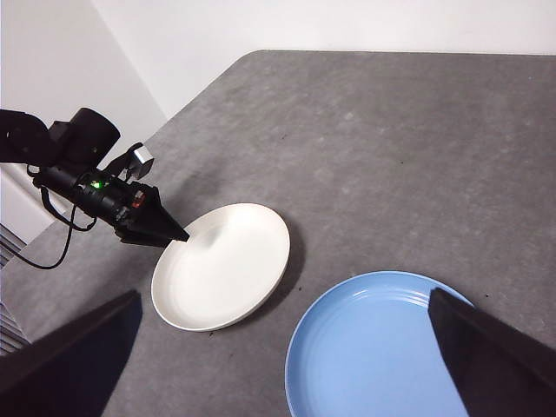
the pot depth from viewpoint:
Not in the image.
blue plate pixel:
x=374, y=347
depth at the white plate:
54 centimetres.
